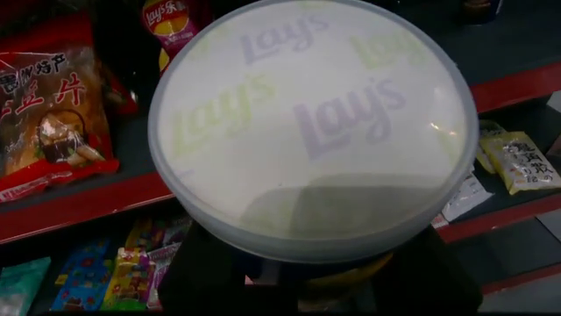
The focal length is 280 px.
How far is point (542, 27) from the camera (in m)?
0.42
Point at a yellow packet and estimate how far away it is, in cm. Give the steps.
Location: (522, 166)
Endpoints: (503, 133), (537, 188)
Apparent size = √((537 - 503)² + (188 - 133)²) = 65 px
True size ≈ 17.5 cm
Distance = focal length · true size / apparent size = 280 · 17.5 / 65 = 75.4 cm
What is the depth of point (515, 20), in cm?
45.6
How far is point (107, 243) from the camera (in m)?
0.80
